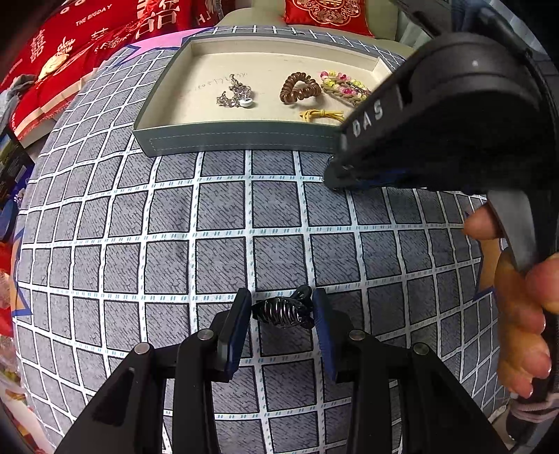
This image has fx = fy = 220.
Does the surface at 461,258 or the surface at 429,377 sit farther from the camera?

the surface at 461,258

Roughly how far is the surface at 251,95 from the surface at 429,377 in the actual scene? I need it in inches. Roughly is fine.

approx. 10 inches

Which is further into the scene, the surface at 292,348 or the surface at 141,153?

the surface at 141,153

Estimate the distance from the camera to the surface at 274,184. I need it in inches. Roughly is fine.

approx. 6 inches

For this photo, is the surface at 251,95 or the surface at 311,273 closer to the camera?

the surface at 311,273

